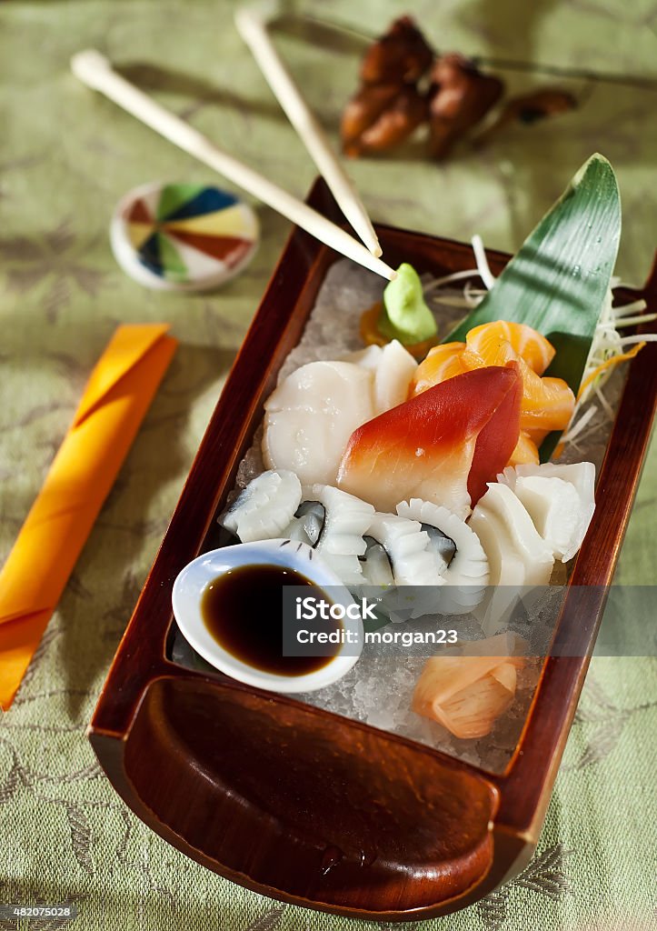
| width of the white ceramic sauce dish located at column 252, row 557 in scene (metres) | 0.078 |
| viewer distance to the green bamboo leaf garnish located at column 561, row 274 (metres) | 0.641 |
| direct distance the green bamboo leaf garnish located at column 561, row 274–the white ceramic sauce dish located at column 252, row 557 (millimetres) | 210 |
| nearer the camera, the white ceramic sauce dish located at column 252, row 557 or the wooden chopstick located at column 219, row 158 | white ceramic sauce dish |
